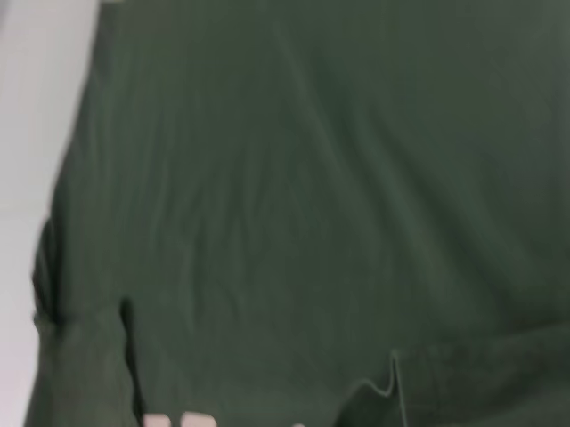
1. Does the camera see the point at [394, 338] from a shorter distance than the point at [272, 29]? True or false?
true
2. Does the camera see the point at [498, 279] from a shorter distance than the point at [76, 408]? True or false?
true
3. Does the camera see the point at [525, 366] from a shorter distance than the point at [181, 76]? True or false?
true
4. Between the point at [498, 279] and the point at [525, 366], what's the distance?
4.5 cm
5. Can you tell how far the point at [289, 55] is from the camera?
44.5 cm
6. How far is the point at [394, 338] from the point at [76, 408]?
28.4 cm
